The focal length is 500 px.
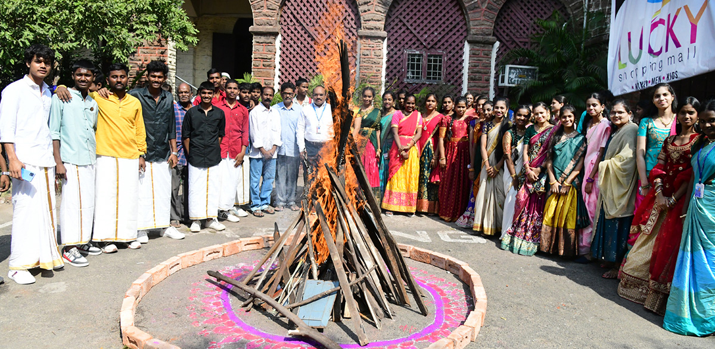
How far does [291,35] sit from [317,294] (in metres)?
10.0

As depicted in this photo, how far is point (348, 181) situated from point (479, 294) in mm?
1514

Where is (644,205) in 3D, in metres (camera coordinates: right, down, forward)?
(2.82, 0.30, 4.91)

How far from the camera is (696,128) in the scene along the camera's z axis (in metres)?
4.42

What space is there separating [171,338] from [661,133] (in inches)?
191

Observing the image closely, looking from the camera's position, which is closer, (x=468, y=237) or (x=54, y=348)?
(x=54, y=348)

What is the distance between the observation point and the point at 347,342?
3607 mm

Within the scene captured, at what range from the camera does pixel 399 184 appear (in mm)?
8125

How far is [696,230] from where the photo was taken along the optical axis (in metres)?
4.12

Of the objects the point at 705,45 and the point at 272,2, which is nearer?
the point at 705,45

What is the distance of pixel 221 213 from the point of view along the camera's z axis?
7582 mm

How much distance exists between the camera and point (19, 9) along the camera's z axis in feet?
25.0

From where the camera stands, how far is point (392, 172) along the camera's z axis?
322 inches

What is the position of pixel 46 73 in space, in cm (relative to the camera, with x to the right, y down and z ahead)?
(-291, -95, 468)

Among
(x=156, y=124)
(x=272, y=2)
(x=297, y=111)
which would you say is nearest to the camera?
(x=156, y=124)

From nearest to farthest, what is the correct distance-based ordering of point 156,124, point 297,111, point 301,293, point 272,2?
point 301,293, point 156,124, point 297,111, point 272,2

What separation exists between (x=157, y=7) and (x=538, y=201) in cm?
743

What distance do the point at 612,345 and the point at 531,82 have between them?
362 inches

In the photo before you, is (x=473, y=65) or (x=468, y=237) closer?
(x=468, y=237)

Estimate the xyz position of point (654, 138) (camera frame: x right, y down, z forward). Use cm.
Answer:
(299, -37, 503)

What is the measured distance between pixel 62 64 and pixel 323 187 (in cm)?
808

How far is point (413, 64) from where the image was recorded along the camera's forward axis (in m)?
13.0

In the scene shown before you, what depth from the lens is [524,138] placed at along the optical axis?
21.1ft
